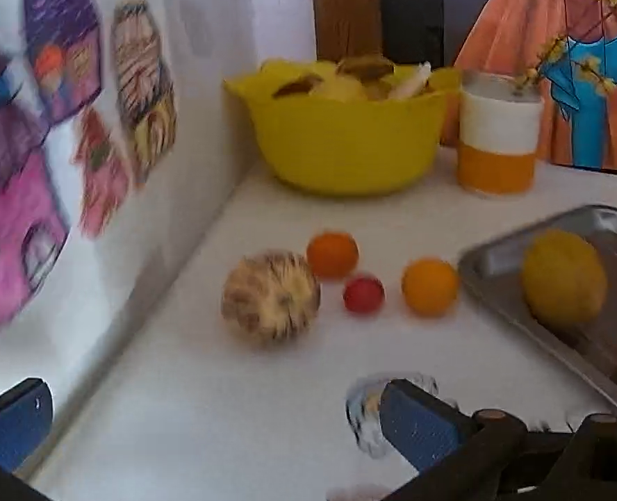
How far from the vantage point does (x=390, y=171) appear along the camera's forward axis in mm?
428

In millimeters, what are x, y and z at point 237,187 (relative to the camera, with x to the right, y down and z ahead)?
(-65, -59, 479)

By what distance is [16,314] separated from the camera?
0.566 ft

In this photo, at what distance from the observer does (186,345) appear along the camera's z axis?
10.77 inches

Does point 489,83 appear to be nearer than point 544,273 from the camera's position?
No

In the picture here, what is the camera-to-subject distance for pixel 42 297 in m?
0.19

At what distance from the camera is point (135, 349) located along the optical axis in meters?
0.26

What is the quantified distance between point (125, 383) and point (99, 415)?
25 mm

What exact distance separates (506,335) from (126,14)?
11.03 inches

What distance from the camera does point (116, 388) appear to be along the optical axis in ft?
0.77

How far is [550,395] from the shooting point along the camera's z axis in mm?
241

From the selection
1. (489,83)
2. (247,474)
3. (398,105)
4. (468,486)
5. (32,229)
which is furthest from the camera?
(489,83)

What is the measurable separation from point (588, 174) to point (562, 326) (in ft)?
1.09

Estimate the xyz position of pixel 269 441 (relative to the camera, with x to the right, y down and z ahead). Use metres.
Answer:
(-0.015, 0.085, 0.218)

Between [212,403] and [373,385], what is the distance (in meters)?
0.08

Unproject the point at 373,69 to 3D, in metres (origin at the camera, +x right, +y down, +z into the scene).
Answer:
(0.068, -0.177, 0.486)

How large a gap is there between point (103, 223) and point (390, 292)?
7.15 inches

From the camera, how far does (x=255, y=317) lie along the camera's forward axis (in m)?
0.26

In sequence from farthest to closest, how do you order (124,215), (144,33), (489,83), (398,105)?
(489,83), (398,105), (144,33), (124,215)

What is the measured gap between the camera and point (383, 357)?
0.27 m

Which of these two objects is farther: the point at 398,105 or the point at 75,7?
the point at 398,105

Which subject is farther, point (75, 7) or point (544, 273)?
point (544, 273)

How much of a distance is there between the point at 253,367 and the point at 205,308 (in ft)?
0.20
